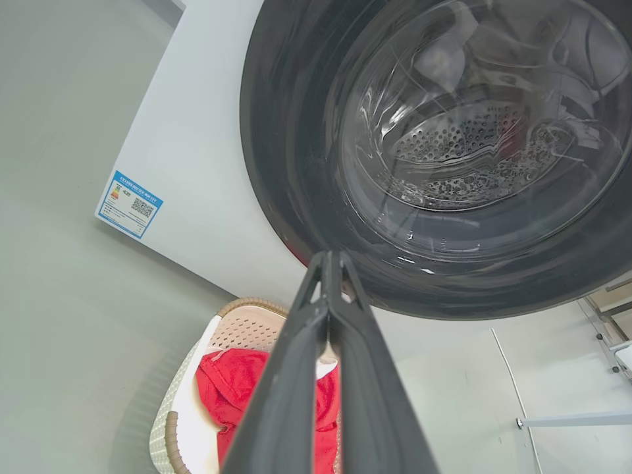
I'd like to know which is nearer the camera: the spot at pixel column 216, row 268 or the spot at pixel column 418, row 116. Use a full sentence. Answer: Measured from the camera, the closer of the spot at pixel column 216, row 268 and the spot at pixel column 418, row 116 is the spot at pixel column 418, row 116.
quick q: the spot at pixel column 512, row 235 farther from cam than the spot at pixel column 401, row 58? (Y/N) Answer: Y
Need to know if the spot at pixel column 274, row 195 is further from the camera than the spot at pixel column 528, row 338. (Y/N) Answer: N
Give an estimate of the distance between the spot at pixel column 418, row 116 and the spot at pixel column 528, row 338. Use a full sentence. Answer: As the crow flies, the spot at pixel column 418, row 116 to the spot at pixel column 528, row 338 is 180.5 cm.
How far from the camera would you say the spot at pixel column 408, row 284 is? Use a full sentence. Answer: From where the picture was taken, the spot at pixel column 408, row 284 is about 44.6 cm away.
